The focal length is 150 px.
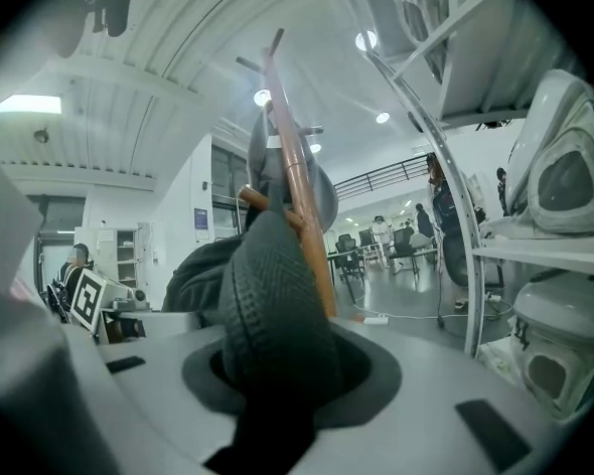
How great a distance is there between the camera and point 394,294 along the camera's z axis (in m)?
1.93

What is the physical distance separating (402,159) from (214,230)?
6.48m

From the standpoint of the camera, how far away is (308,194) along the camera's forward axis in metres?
0.20

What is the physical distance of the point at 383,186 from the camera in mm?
5063

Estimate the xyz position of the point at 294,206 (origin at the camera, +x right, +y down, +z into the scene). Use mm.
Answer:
(-3, -42, 205)

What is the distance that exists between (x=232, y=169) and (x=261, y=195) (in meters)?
4.95

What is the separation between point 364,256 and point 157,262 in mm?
4765

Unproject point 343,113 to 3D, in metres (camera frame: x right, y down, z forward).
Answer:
(1.478, -3.893, 3.912)

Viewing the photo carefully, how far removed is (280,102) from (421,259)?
4.31 meters

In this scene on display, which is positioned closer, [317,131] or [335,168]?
[317,131]

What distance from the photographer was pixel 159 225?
6.773 feet

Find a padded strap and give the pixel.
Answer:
[269,290]

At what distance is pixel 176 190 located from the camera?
7.988ft

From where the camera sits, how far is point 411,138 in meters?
4.23

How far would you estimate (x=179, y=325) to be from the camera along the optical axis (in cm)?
12.5

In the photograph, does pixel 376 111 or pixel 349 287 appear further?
pixel 376 111

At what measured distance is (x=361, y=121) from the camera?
4149 mm
